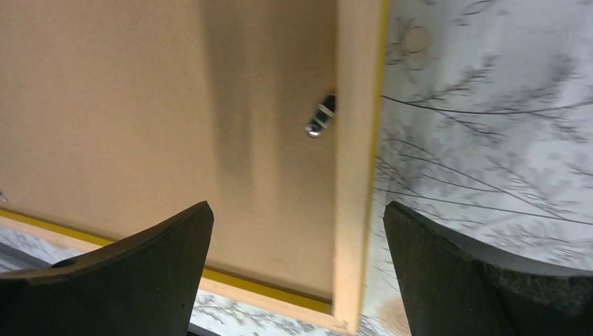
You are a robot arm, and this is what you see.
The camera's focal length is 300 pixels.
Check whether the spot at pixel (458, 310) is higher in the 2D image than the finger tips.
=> no
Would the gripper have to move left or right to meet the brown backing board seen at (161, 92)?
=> left
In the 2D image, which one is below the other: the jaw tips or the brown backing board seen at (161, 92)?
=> the jaw tips
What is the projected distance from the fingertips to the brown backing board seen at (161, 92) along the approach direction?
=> approximately 6.0 centimetres
